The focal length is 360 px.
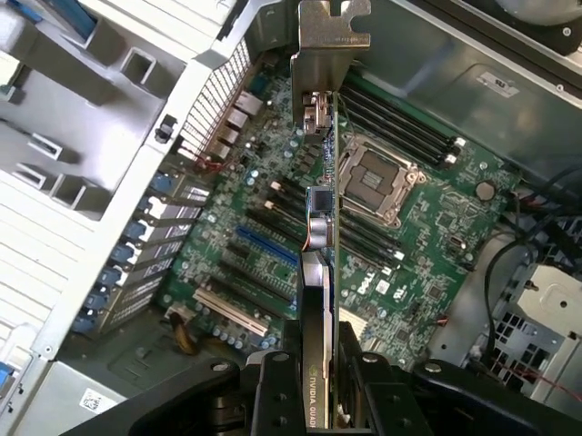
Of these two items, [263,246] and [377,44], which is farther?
[263,246]

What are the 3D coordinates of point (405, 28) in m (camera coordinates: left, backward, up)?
(-0.089, -0.278, 0.151)

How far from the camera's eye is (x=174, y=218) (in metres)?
0.32

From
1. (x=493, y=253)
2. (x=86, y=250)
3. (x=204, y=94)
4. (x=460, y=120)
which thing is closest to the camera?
(x=86, y=250)

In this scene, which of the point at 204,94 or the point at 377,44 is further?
the point at 377,44

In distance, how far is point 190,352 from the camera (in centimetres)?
33.1

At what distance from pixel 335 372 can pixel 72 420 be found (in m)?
0.21

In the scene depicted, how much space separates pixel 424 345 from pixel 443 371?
314 millimetres

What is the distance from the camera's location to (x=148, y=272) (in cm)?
32.6

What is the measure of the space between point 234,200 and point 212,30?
0.648 ft

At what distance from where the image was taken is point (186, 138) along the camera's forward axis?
0.30 metres

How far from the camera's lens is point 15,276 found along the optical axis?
411mm

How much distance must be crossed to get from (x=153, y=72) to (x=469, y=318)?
0.43 meters

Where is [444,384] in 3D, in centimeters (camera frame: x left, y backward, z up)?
(-4.3, -10.0, -4.6)

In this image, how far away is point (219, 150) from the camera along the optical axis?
368 millimetres

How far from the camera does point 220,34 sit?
0.25 metres

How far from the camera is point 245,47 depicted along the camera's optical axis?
31.2 centimetres

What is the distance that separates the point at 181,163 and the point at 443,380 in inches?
10.44

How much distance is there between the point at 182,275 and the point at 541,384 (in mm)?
353

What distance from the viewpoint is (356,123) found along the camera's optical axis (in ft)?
1.26

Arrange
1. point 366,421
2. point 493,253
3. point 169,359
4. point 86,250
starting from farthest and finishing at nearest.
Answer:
point 493,253 → point 169,359 → point 86,250 → point 366,421

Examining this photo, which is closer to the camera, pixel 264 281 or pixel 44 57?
pixel 44 57

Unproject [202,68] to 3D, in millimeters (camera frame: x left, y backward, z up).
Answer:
(59, -235, 101)
